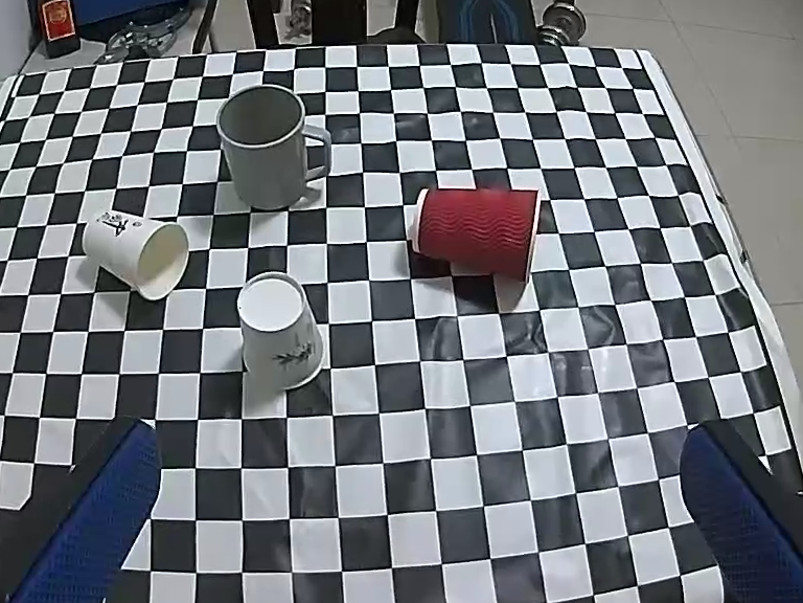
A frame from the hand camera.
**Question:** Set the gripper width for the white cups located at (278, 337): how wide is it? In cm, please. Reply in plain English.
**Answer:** The white cups located at (278, 337) is roughly 6.0cm across.

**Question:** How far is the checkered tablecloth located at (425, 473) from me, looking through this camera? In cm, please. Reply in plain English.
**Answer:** The checkered tablecloth located at (425, 473) appears at a camera distance of 48.9cm.

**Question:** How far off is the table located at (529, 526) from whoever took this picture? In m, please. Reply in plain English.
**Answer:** Looking through the camera, the table located at (529, 526) is about 0.467m away.

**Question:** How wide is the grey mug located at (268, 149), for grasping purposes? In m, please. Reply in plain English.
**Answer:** The estimated width of the grey mug located at (268, 149) is 0.094m.

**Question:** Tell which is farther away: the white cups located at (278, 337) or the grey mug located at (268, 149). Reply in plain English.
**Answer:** Comparing how far the white cups located at (278, 337) and the grey mug located at (268, 149) are from the camera, the farther is the grey mug.

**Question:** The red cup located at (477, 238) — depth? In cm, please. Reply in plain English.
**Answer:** The z-distance from the camera to the red cup located at (477, 238) is 55.5cm.

